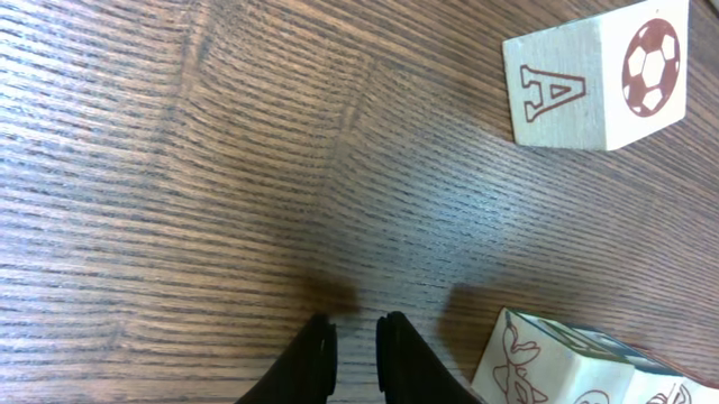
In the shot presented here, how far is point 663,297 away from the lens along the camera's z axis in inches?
6.52

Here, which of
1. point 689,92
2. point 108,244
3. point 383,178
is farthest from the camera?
point 689,92

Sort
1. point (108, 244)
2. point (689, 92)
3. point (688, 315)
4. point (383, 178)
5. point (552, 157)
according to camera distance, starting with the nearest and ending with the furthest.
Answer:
point (108, 244) → point (383, 178) → point (552, 157) → point (689, 92) → point (688, 315)

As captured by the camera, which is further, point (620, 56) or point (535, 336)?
point (535, 336)

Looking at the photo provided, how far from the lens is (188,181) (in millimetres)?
79

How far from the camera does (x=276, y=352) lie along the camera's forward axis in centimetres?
9.5

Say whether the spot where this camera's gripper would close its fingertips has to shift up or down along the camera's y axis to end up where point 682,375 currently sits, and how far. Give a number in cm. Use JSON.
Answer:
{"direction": "down", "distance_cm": 2.4}

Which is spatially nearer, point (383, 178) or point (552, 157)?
point (383, 178)

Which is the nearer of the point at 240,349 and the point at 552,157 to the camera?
the point at 240,349

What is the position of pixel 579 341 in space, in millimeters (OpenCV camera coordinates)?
(68, 44, 113)

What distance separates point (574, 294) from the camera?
0.14 meters

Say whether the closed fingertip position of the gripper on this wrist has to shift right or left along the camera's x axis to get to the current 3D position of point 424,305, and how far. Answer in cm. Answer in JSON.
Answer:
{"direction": "right", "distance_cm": 2.0}

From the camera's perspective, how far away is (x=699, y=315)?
0.18m

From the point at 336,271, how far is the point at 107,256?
2.04 inches

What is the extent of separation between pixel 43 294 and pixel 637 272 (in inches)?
7.83

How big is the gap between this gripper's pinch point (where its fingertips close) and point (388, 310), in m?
0.01

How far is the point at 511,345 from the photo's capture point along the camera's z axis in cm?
11.7

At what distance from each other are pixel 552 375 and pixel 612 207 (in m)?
0.07

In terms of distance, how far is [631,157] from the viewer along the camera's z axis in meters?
0.14

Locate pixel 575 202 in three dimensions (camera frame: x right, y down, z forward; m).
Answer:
(0.077, 0.000, 0.129)

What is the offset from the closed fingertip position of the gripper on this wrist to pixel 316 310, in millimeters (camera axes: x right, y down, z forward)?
(-11, -5, 2)

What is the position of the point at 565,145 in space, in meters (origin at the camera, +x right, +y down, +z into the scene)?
(0.054, -0.015, 0.095)

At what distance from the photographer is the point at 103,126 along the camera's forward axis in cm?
7.1

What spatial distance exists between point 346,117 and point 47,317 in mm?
77

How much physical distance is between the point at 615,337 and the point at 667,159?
3.05 inches

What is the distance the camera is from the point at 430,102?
0.322ft

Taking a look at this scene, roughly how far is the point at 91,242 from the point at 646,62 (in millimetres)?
128
